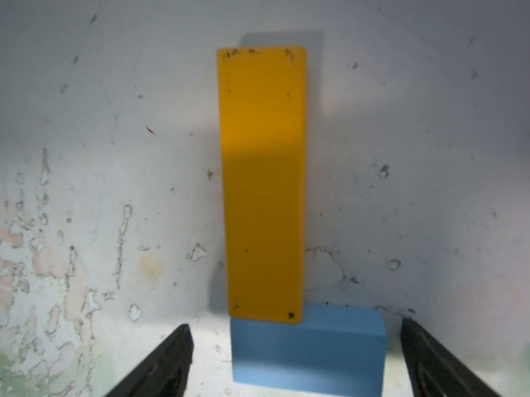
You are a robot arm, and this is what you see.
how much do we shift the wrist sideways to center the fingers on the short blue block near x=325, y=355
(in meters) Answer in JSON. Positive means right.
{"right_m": 0.013}
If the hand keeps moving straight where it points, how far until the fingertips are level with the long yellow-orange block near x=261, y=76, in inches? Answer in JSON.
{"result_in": 0.7}
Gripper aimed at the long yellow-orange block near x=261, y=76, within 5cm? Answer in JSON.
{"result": false}
